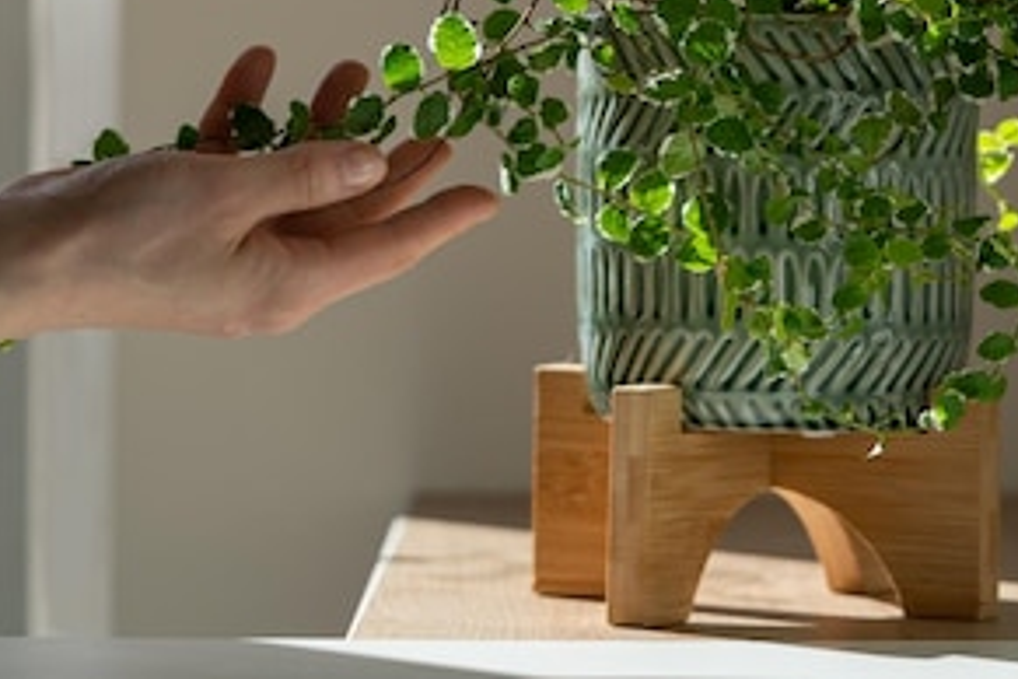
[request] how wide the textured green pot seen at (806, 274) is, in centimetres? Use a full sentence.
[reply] From the image, the width of the textured green pot seen at (806, 274) is estimated at 15.1 centimetres.
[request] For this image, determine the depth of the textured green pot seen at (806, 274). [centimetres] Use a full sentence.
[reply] Relative to the camera, the textured green pot seen at (806, 274) sits at a depth of 154.2 centimetres.
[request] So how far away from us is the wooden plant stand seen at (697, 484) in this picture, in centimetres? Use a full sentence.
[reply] From the lens, the wooden plant stand seen at (697, 484) is about 158.0 centimetres away.
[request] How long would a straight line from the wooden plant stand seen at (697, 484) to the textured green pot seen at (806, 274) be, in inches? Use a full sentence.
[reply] The actual distance between the wooden plant stand seen at (697, 484) and the textured green pot seen at (806, 274) is close to 3.9 inches.
